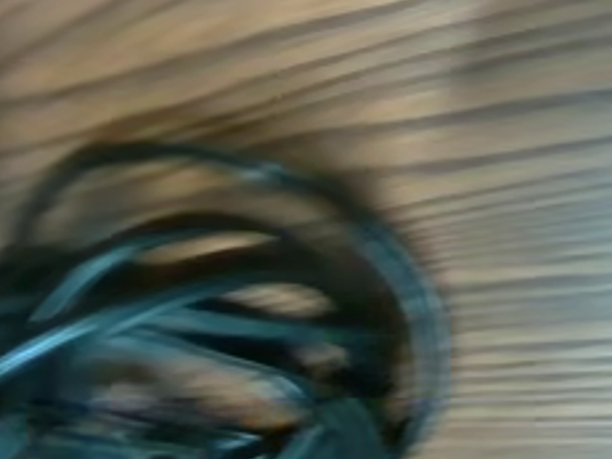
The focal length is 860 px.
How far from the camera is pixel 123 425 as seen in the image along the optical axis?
0.26 m

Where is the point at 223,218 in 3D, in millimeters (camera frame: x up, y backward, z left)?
(3, -199, 18)

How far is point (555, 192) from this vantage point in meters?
0.15

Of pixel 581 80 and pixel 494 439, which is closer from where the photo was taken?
pixel 581 80

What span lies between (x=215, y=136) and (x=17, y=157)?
2.38 inches

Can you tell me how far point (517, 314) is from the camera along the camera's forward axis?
0.17 metres

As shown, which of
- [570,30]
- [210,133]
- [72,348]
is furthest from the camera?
[72,348]

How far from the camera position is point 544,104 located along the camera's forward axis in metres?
0.15

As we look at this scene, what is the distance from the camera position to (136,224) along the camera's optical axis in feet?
0.70

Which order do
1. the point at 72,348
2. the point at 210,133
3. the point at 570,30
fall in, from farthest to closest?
the point at 72,348
the point at 210,133
the point at 570,30

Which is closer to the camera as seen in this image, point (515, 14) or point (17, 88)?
point (515, 14)

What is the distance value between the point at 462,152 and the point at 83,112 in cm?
8.9

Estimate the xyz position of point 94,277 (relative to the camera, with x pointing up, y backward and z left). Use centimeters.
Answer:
(-1.1, -21.9, 5.0)

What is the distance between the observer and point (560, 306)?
16.9cm

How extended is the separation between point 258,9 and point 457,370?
0.09 m

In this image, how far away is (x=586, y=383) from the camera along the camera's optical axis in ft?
0.58

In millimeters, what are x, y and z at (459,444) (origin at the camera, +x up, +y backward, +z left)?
(-52, -206, -38)

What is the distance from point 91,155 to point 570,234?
4.39 inches

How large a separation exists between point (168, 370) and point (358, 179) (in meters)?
0.09

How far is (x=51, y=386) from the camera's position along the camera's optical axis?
0.767 feet

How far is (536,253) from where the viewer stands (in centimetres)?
16.5

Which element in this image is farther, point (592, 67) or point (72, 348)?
point (72, 348)

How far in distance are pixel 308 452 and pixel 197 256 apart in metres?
0.06
